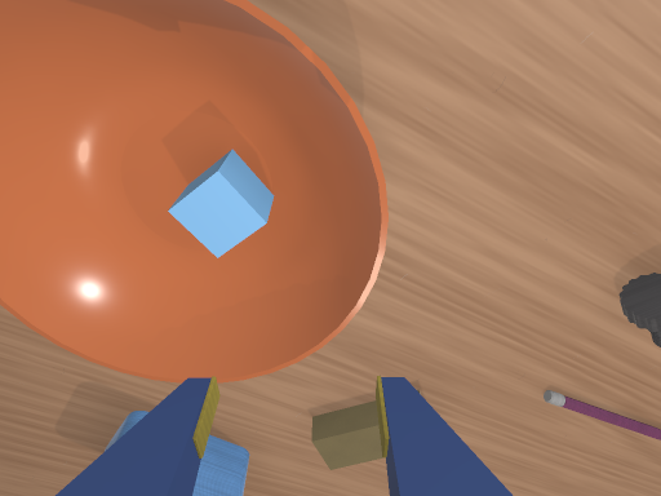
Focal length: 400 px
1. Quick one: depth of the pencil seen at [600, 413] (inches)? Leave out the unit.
12.3
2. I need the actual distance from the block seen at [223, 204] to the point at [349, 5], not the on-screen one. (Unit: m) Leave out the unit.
0.105
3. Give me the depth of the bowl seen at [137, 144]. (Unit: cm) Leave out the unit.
20.3
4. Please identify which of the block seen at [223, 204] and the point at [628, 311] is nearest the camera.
block seen at [223, 204]
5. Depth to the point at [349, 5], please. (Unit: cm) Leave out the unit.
17.7
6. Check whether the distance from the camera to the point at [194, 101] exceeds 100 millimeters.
yes
